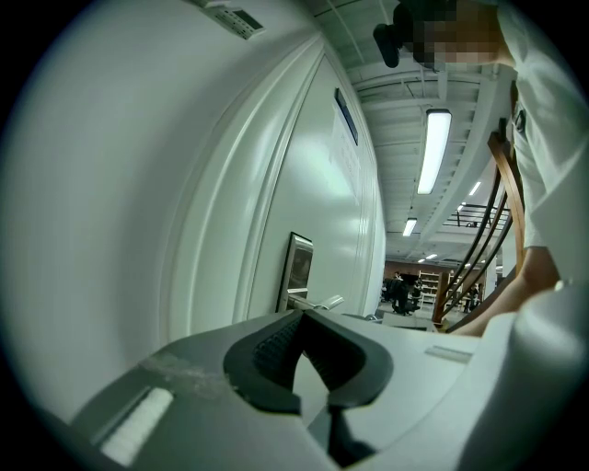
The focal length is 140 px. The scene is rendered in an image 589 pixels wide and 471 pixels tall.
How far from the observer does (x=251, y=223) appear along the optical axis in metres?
0.173

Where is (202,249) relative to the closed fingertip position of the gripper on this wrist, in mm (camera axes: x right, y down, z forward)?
(-94, -41, 3)

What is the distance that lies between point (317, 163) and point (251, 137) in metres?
0.202

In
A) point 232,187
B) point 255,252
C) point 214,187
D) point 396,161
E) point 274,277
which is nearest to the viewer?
point 214,187

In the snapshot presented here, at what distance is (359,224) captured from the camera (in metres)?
0.651

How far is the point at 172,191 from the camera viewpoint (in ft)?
0.331

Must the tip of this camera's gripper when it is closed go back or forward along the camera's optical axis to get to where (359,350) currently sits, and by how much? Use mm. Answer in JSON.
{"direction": "back", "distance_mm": 62}

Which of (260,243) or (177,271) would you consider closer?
(177,271)

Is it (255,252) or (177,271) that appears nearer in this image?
(177,271)

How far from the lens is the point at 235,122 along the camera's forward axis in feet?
0.388

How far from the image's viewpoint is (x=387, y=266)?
14.140ft

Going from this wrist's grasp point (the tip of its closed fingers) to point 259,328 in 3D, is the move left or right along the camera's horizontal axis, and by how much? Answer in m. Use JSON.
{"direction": "left", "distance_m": 0.028}

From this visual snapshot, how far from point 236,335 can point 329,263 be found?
357mm

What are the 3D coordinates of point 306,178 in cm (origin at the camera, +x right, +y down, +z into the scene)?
(2.3, -12.4, 27.9)

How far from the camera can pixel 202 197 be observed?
0.105m

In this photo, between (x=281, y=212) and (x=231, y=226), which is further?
(x=281, y=212)

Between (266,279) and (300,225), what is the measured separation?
4.73 inches

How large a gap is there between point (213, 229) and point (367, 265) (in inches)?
38.73

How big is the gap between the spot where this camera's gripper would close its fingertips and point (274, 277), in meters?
0.121

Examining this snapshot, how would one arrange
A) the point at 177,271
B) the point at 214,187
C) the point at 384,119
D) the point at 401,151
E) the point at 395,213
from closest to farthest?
1. the point at 177,271
2. the point at 214,187
3. the point at 384,119
4. the point at 401,151
5. the point at 395,213

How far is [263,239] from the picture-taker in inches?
7.89

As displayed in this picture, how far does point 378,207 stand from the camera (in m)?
1.372

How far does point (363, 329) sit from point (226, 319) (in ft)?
0.506

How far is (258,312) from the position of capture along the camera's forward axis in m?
0.195

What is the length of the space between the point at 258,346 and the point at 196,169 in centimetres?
15.2

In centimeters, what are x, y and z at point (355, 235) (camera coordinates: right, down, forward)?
(27.1, -0.7, 60.1)

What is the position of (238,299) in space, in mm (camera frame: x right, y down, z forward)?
(-73, 81, 162)
